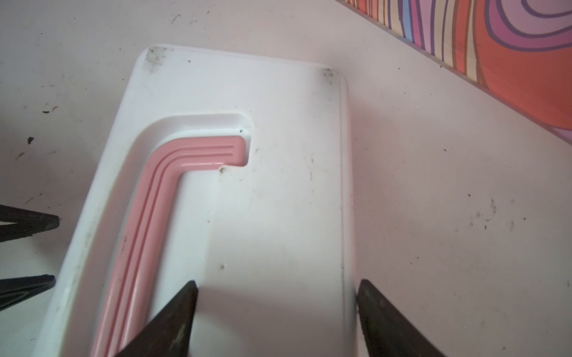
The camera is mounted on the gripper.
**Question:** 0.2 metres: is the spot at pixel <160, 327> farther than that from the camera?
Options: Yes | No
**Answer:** No

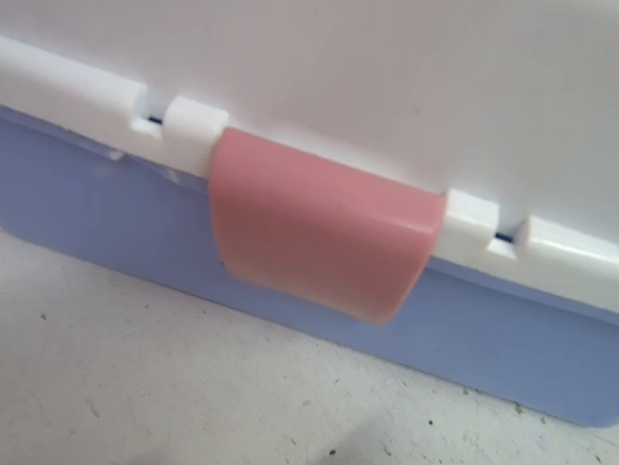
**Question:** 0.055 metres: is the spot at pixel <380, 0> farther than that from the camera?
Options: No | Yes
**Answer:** Yes

